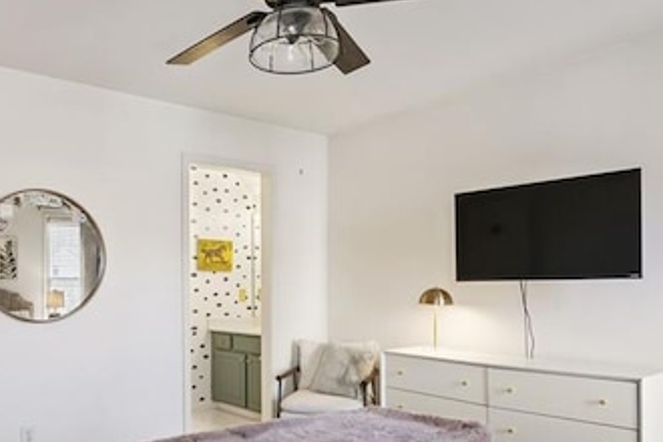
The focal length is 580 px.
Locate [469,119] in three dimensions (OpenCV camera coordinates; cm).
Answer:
(83, -62, 404)

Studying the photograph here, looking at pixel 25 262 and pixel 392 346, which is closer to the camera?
pixel 25 262

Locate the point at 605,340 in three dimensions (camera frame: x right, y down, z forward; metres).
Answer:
(1.43, 0.66, 3.35)

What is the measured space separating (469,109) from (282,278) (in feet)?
5.71

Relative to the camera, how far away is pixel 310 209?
4802mm

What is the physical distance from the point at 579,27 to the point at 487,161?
0.92 metres

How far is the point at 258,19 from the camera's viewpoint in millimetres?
2051

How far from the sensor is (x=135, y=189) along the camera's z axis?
365 centimetres

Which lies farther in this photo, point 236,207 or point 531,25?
point 236,207

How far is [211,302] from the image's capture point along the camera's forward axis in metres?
5.65

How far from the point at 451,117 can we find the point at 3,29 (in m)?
2.74

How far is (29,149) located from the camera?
125 inches

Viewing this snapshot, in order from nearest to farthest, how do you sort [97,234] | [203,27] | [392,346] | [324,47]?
[324,47], [203,27], [97,234], [392,346]

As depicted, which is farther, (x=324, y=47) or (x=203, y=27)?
(x=203, y=27)

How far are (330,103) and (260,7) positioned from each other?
1466 millimetres

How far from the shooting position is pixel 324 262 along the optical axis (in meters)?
4.85

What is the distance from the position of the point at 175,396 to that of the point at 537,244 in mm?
2383

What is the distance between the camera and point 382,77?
3677 mm

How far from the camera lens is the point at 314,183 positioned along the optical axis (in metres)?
4.85

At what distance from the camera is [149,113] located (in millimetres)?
3770

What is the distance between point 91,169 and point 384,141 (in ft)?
7.03

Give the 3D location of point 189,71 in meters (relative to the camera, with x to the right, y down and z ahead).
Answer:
(-0.83, -0.85, 3.37)

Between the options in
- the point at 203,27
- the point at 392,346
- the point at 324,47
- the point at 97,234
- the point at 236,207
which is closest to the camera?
the point at 324,47
